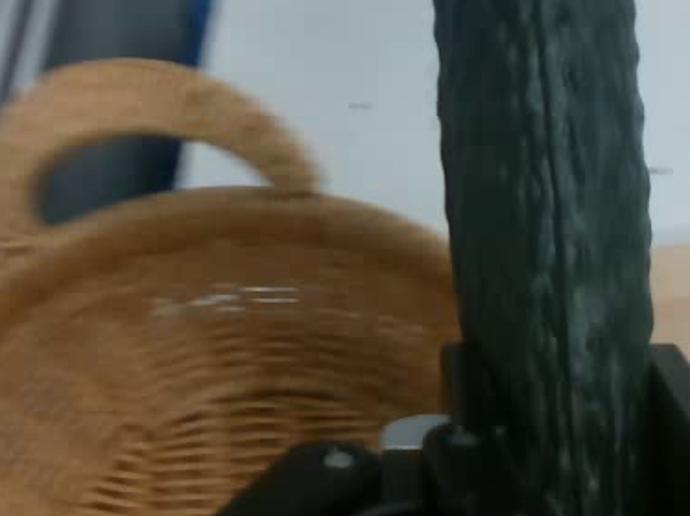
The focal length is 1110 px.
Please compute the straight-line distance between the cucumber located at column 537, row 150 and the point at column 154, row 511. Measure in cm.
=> About 26.8 centimeters.
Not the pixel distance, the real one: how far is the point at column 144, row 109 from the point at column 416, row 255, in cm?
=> About 9.1 centimeters.
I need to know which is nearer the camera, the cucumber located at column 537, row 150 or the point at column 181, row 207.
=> The cucumber located at column 537, row 150.
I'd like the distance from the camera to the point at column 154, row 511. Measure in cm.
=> About 37.9 centimeters.
